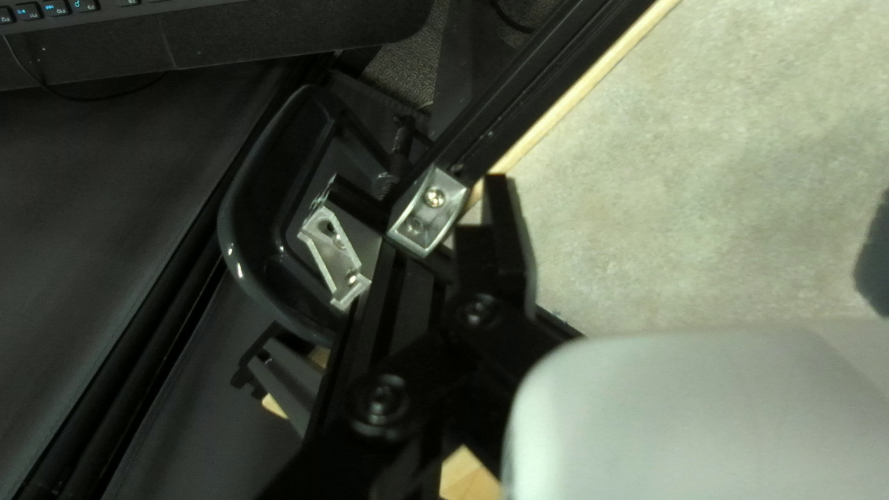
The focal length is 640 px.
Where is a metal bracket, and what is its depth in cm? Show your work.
Location: (434, 199)
Edges: (402, 246), (452, 176)
Size in pixels = sqrt((452 - 402)^2 + (246 - 176)^2) = 86 px
Actual size ≈ 3.5 cm
Distance from the camera = focal length * actual size / size in pixels = 640 * 3.5 / 86 = 26.0 cm
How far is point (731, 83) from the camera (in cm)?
23.0
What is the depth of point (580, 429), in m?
0.070
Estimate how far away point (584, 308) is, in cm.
29.3
